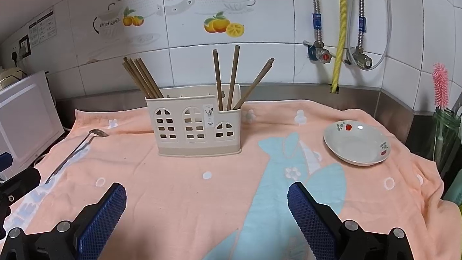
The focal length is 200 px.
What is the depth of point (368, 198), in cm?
26.2
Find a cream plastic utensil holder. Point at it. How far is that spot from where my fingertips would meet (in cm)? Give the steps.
Where the fingertips would meet: at (206, 183), depth ≈ 12.9 cm
Cream plastic utensil holder: at (188, 123), depth ≈ 40.8 cm
Forward = object depth − fingertip depth = 40.8 − 12.9 = 27.9 cm
Right of the fingertips ≈ -3.4 cm
Down from the fingertips ≈ -4.7 cm
Total distance = √(forward² + right² + down²) = √(27.9² + (-3.4)² + (-4.7)²) = 28.5 cm
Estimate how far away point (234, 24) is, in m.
0.445
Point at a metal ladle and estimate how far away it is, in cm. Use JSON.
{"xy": [96, 132], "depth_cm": 52.9}
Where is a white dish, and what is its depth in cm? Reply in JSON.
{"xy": [356, 142], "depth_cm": 39.6}
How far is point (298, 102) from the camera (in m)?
0.486
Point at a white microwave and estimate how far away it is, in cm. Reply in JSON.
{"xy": [33, 122], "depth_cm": 45.0}
